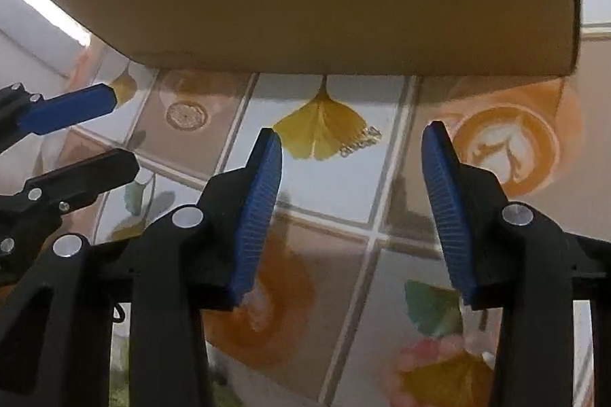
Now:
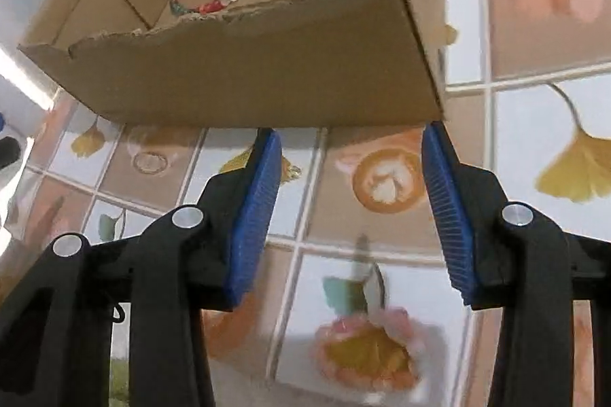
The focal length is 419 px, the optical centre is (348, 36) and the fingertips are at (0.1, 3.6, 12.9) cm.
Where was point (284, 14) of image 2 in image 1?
out of view
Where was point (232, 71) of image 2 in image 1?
out of view
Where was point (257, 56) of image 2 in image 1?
out of view
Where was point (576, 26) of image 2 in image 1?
out of view
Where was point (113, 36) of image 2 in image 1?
out of view
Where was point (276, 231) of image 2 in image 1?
[344, 215]
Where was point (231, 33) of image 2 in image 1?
out of view
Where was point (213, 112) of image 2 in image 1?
[263, 53]
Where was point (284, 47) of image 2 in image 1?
out of view
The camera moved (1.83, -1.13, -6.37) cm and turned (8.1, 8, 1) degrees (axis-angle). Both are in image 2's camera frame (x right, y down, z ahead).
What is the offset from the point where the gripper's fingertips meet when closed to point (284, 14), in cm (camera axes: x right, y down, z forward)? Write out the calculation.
Same point in image 1: out of view, so can't triangulate
Estimated depth ≈ 17.1 cm
Right of the camera = (x − centre x) × depth / focal length = (284 − 348) × 17.1 / 419 = -2.6 cm
Down from the camera = (y − centre y) × depth / focal length = (14 − 36) × 17.1 / 419 = -0.9 cm
Offset = (right, down, depth) − fingertips = (-2.6, -0.9, 17.1) − (0.1, 3.6, 12.9) = (-2.7, -4.5, 4.2) cm
Between the fingers? no
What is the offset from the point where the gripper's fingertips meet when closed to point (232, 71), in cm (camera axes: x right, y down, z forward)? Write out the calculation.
Same point in image 1: out of view, so can't triangulate
Estimated depth ≈ 21.4 cm
Right of the camera ≈ -6.1 cm
Down from the camera ≈ 1.9 cm
Offset = (right, down, depth) − fingertips = (-6.1, 1.9, 21.4) − (0.1, 3.6, 12.9) = (-6.2, -1.7, 8.5) cm
Between the fingers? no
